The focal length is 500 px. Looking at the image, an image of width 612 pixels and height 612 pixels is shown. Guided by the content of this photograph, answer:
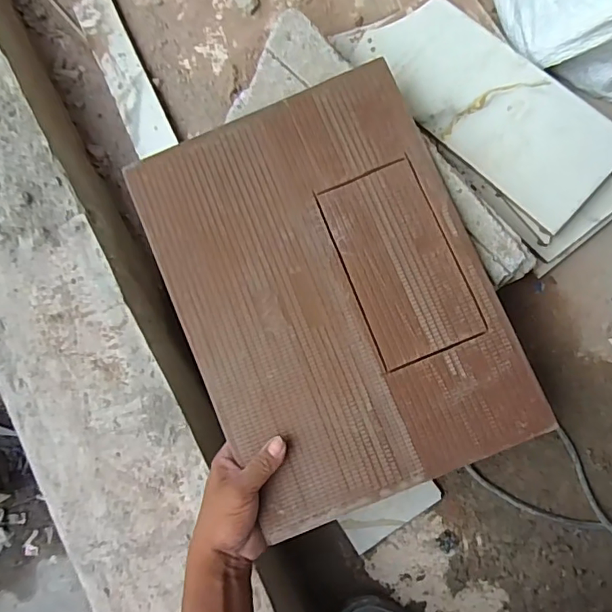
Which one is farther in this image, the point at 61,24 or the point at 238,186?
the point at 61,24

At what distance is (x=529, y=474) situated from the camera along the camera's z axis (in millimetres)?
528

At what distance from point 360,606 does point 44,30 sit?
813 millimetres

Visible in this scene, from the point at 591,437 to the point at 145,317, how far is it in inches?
19.92

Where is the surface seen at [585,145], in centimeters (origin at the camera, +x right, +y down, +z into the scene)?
(29.3, -16.7, 50.1)

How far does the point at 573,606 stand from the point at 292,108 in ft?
2.00

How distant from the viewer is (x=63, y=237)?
0.57m

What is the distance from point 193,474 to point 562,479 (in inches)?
15.67

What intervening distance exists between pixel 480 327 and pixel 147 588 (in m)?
0.43

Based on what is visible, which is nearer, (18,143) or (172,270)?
(172,270)

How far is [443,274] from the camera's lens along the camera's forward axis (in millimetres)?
460

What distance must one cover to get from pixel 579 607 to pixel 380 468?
0.986 feet

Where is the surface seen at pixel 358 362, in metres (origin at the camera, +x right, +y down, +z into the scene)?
(0.050, 0.053, 0.460)

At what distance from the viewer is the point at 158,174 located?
0.53 meters

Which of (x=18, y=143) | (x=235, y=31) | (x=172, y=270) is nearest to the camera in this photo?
(x=172, y=270)

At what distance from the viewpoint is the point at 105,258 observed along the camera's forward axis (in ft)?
1.83

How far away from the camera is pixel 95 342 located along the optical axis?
55.2 centimetres

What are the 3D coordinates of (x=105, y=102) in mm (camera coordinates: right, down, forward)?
(-253, -259, 673)

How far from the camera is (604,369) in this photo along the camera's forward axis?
51.6cm

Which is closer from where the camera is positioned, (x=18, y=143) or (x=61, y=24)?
(x=18, y=143)

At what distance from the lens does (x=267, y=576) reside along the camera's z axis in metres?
0.50

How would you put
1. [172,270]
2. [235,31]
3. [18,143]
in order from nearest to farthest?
[172,270] → [18,143] → [235,31]

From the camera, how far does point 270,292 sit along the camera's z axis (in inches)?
19.18
